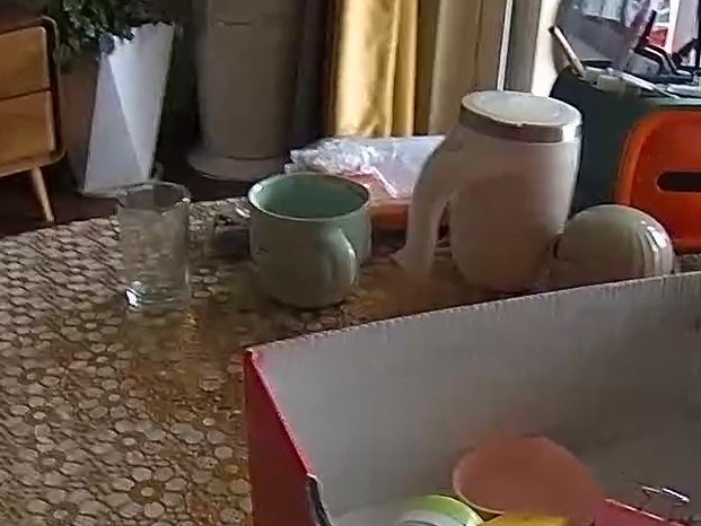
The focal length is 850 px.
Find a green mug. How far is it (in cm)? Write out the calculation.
Position in the image: (309, 239)
Opposite edges: (249, 243), (370, 238)
Apparent size = √((370 − 249)² + (243 − 238)²) = 121 px
True size ≈ 8.2 cm
Distance from the camera = focal length × true size / apparent size = 850 × 8.2 / 121 = 57.6 cm
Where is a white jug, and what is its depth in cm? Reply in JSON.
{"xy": [508, 190], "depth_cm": 58.2}
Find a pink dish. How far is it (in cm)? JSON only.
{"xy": [526, 478], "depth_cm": 41.8}
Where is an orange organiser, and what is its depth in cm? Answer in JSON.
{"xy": [700, 157], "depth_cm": 64.4}
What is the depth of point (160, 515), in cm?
40.7
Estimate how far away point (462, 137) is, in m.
0.570
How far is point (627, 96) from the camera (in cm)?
61.6
